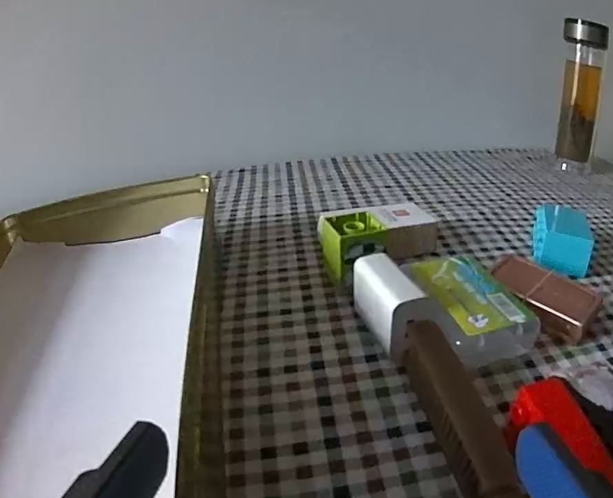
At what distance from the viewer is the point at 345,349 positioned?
21.5cm

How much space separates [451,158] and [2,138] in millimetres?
591

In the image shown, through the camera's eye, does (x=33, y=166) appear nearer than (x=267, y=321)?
No

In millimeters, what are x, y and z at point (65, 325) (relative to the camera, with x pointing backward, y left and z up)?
(-237, 156, -44)

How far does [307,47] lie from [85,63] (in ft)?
0.88

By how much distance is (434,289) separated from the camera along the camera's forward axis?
8.42 inches

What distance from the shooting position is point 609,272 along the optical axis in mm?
266

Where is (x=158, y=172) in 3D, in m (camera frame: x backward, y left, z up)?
(-0.504, 0.187, 0.100)

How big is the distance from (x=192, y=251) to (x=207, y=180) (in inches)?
2.15

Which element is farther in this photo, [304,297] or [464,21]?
[464,21]

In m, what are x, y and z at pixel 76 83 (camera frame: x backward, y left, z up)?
(-0.433, 0.281, 0.209)

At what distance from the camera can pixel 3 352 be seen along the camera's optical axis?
0.699 ft

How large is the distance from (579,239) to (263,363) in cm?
22.8

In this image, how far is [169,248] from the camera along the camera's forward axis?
317mm

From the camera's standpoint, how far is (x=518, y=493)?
113 mm

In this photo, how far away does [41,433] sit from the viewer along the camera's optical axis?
6.37 inches

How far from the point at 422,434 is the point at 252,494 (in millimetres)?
76

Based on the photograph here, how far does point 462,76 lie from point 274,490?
1.754 ft

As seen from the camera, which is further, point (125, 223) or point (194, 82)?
point (194, 82)

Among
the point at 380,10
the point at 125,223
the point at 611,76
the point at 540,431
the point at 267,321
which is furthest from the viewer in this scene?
the point at 611,76

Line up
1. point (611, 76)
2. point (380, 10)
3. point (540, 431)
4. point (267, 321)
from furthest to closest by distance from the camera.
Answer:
point (611, 76) > point (380, 10) > point (267, 321) > point (540, 431)

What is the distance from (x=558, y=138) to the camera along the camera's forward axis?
1.628 ft

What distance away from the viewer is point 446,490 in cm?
13.6
